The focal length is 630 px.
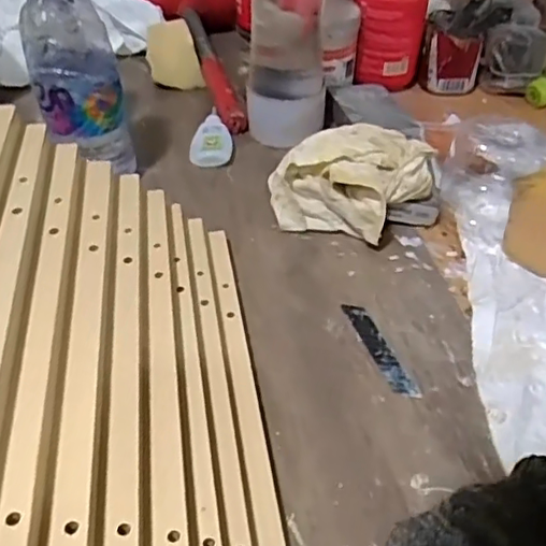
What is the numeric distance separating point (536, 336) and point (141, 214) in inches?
12.43

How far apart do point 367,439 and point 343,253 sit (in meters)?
0.191

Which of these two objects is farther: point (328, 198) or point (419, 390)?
point (328, 198)

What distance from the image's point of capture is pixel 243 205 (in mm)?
595

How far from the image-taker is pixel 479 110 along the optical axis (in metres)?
0.755

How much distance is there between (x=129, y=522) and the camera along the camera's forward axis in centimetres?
29.5

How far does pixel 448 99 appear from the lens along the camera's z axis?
0.755 m

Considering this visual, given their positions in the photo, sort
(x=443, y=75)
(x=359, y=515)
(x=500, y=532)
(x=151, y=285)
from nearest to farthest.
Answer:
(x=500, y=532) → (x=359, y=515) → (x=151, y=285) → (x=443, y=75)

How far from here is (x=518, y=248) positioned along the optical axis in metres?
0.523

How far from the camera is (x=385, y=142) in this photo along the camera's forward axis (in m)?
0.559

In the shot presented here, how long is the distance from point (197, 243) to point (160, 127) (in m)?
0.244

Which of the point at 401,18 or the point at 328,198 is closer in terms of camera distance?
the point at 328,198

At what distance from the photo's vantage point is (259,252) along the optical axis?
1.799 ft

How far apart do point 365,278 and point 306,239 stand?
72mm

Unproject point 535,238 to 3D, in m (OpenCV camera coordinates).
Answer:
(0.215, -0.027, 0.503)

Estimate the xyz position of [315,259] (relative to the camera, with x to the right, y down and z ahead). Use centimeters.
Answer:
(3.9, -0.9, 54.8)

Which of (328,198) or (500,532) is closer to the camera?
(500,532)

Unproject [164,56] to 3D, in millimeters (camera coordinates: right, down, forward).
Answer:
(-119, -242, 757)

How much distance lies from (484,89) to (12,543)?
0.692m

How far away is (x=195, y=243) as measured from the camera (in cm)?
51.3

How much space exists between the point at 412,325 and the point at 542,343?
0.332ft

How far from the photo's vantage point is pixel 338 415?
425mm

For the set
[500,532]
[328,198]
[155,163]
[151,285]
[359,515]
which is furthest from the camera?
[155,163]
